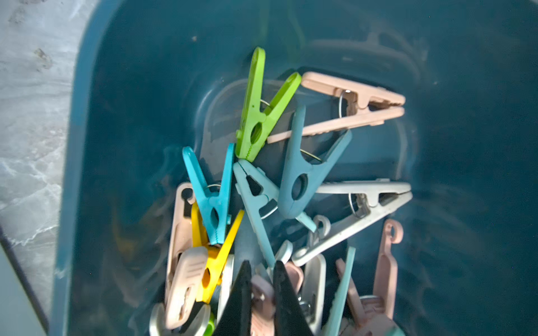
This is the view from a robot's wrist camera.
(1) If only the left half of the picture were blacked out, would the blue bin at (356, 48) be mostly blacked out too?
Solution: no
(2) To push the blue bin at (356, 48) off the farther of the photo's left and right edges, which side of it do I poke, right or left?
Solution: right
